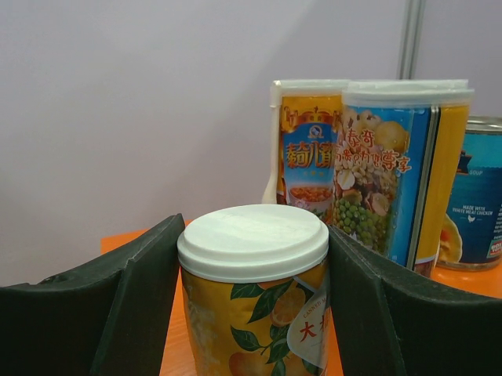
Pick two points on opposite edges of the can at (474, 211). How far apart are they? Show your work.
Physical size ≈ 13.0 cm
Edges: (468, 270), (484, 117)
Size in pixels = √((484 - 468)² + (270 - 117)²) = 154 px
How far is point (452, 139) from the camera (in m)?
0.149
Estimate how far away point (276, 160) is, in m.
0.261
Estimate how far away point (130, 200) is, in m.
0.561
